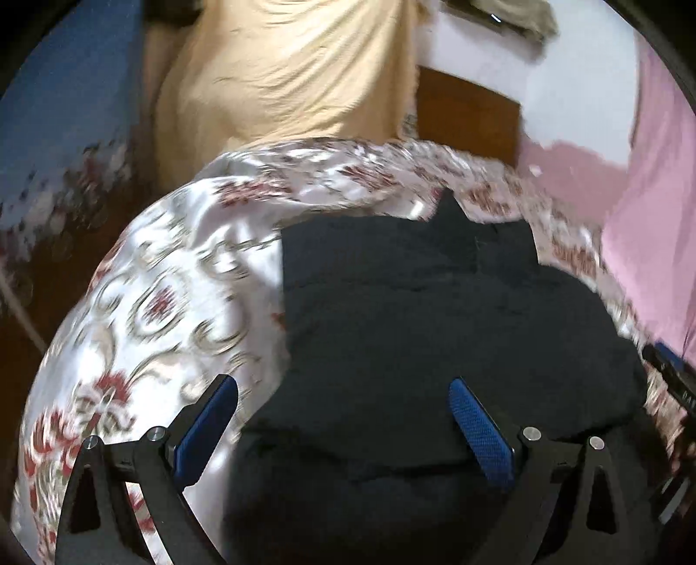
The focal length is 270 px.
extra camera distance pixel x=281, y=226 compared to pixel x=344, y=489 (millimetres):
231
camera distance pixel x=148, y=191 minus pixel x=376, y=437 (millimetres):
668
shallower of pixel x=155, y=408 and pixel x=530, y=206:
pixel x=155, y=408
depth reading for pixel x=515, y=132 (millimetres):
1171
Distance (pixel x=376, y=437, pixel x=530, y=206) (millimetres):
985
pixel x=155, y=408–pixel x=281, y=226 distance (millimetres):
290
